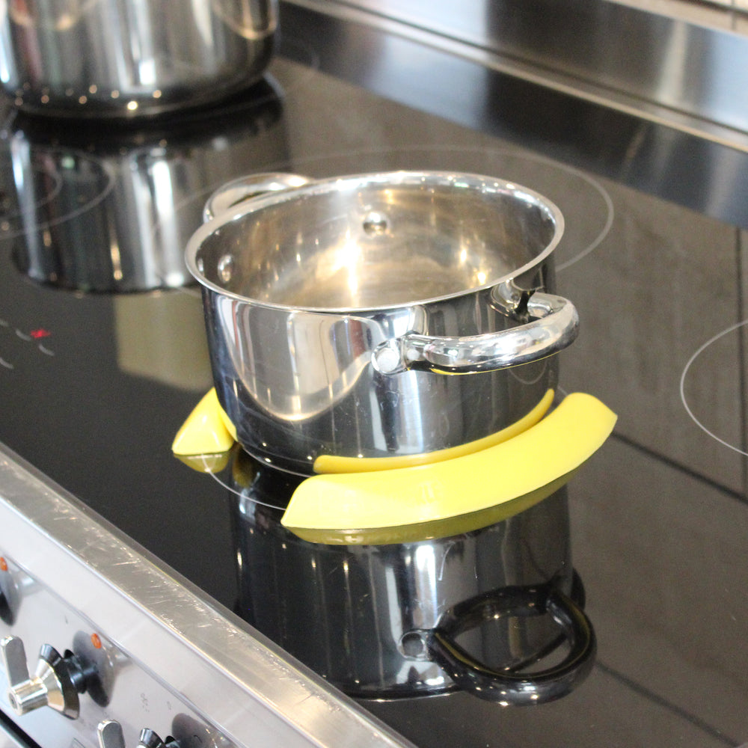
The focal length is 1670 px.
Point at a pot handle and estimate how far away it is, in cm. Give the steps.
Position in the image: (485, 345)
Edge pixels: (375, 367), (578, 324)
Span in the image = sqrt((578 - 375)**2 + (367 - 324)**2) = 208 px
Real span ~ 7.9 cm
Depth = focal length * real span / span in the image = 1670 * 7.9 / 208 = 63.4 cm
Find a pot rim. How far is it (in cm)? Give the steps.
Position in the image: (373, 179)
Edge pixels: (185, 250), (562, 215)
Span in the image = sqrt((562 - 185)**2 + (250 - 215)**2) = 379 px
Real span ~ 17.1 cm
Depth = focal length * real span / span in the image = 1670 * 17.1 / 379 = 75.3 cm
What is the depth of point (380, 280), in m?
0.806
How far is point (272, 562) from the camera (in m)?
0.675
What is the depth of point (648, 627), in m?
0.626
